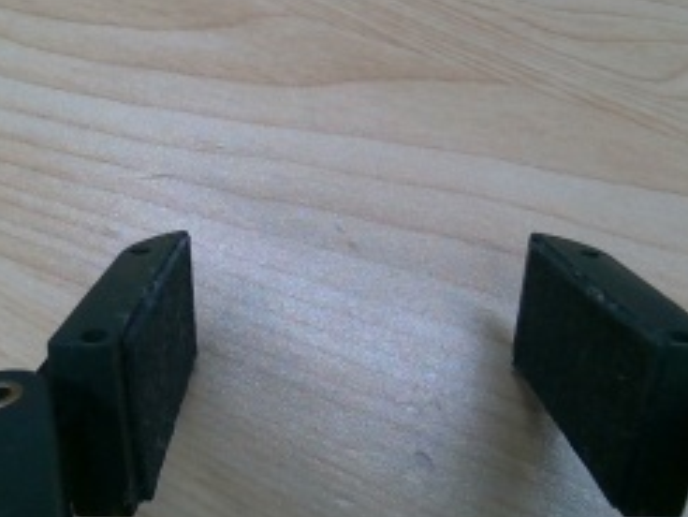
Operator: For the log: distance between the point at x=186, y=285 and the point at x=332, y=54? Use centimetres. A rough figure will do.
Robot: around 8cm
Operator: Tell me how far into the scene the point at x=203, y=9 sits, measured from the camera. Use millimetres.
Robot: around 147mm
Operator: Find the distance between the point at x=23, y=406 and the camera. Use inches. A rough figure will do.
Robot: around 2in
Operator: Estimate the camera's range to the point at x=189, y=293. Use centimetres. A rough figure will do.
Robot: around 10cm
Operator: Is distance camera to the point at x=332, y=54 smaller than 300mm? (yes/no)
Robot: yes
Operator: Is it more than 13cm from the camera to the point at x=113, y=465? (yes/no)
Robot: no
